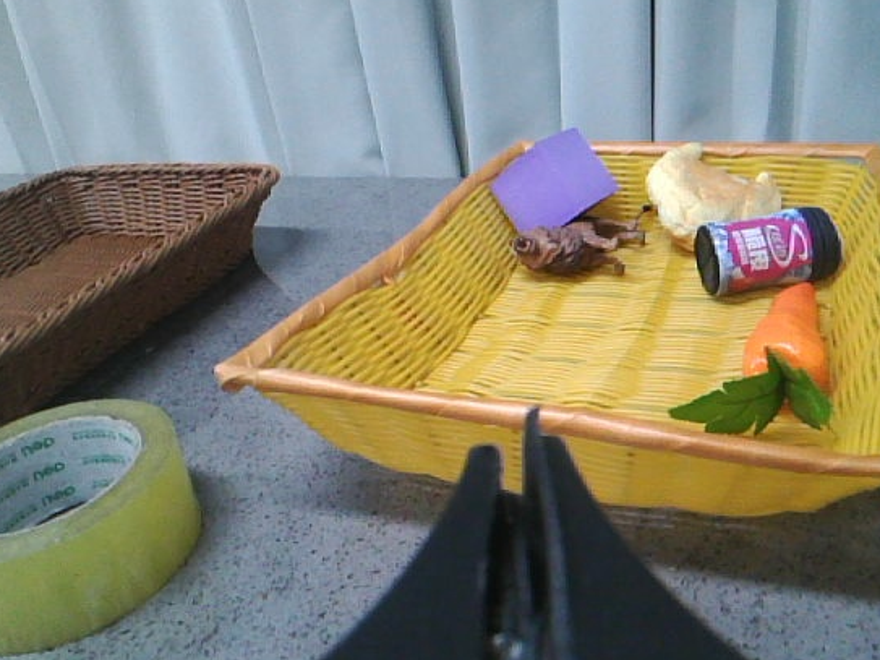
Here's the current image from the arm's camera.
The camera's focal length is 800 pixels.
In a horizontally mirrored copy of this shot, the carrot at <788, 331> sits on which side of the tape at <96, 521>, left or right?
left

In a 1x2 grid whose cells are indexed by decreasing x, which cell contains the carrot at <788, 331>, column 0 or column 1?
column 0

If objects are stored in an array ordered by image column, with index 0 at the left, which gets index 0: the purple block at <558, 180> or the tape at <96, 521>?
the tape

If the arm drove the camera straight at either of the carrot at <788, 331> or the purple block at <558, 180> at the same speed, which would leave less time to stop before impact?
the carrot

